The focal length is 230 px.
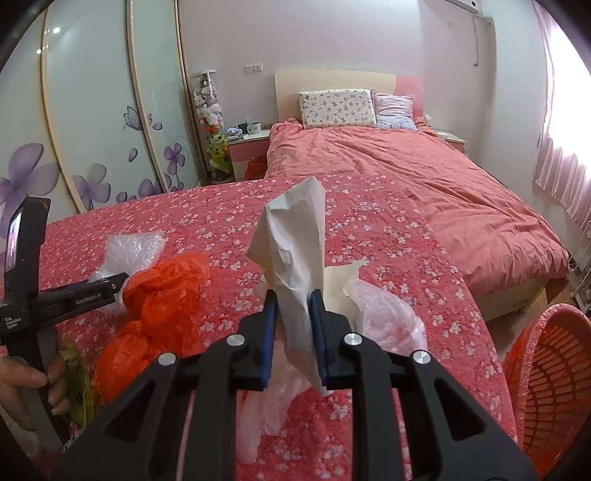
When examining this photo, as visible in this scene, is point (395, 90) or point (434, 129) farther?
point (434, 129)

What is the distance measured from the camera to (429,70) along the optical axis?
158.5cm

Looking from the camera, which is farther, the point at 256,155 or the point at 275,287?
the point at 256,155

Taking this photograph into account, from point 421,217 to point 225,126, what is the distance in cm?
232.1

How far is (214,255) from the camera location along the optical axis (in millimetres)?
248

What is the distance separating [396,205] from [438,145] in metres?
1.62

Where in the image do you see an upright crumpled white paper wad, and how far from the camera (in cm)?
[296, 255], 11.5 cm

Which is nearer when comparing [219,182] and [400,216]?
[400,216]

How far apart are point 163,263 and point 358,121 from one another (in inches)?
79.79

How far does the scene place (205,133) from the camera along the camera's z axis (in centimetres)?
199.7

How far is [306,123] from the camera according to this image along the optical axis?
178.6 centimetres

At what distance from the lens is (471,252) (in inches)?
20.51

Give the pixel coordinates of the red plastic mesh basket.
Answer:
(554,377)

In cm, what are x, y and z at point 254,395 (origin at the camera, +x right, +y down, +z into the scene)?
(-2.4, 9.3, 11.5)

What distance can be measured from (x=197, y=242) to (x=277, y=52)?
7.378ft

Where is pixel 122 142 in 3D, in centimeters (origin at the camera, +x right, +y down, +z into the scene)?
(-110.5, -64.4, 104.6)

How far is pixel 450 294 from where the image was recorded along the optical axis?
0.582 ft

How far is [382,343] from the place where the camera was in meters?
0.14

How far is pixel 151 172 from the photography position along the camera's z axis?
1405 mm
